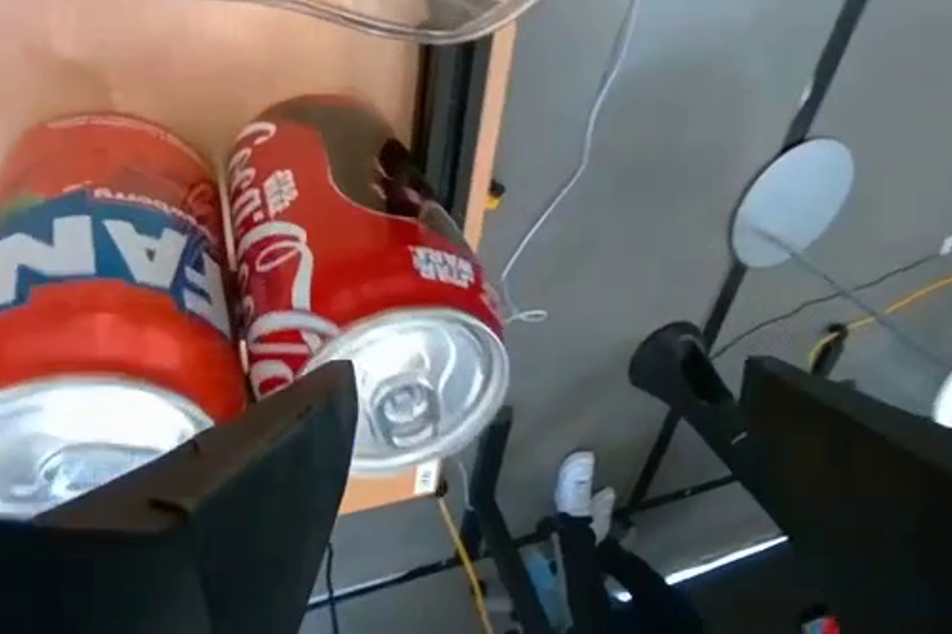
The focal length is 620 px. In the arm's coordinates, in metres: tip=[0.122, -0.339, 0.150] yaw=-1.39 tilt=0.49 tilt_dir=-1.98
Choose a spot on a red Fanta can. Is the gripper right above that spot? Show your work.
Red Fanta can: pixel (71, 311)
Going straight down, the gripper lands at: (442, 260)
Error right in the image ≈ -0.077 m
Error up in the image ≈ 0.004 m
Image right, in the arm's axes = (cos(yaw), sin(yaw)) = (cos(-1.39), sin(-1.39)) = (0.180, -0.984)
Image up, in the arm's axes = (-sin(yaw), cos(yaw)) = (0.984, 0.180)
Move = error right × image right + error up × image up = -0.077 × (0.180, -0.984) + 0.004 × (0.984, 0.180) = (-0.010, 0.076) m
Goal = tip + move = (0.122, -0.339) + (-0.010, 0.076) = (0.112, -0.263) m
Length of the move = √((-0.010)² + 0.076²) = 0.077 m
Lined up (within 0.02 m)? 0.077 ≥ 0.02, so no
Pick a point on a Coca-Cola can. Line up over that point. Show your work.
Coca-Cola can: pixel (374, 311)
Going straight down, the gripper lands at: (442, 260)
Error right in the image ≈ -0.019 m
Error up in the image ≈ -0.004 m
Image right, in the arm's axes = (cos(yaw), sin(yaw)) = (cos(-1.39), sin(-1.39)) = (0.180, -0.984)
Image up, in the arm's axes = (-sin(yaw), cos(yaw)) = (0.984, 0.180)
Move = error right × image right + error up × image up = -0.019 × (0.180, -0.984) + (-0.004) × (0.984, 0.180) = (-0.007, 0.018) m
Goal = tip + move = (0.122, -0.339) + (-0.007, 0.018) = (0.115, -0.321) m
Length of the move = √((-0.007)² + 0.018²) = 0.019 m
Already lined up (within 0.02 m)? 0.019 < 0.02, so yes
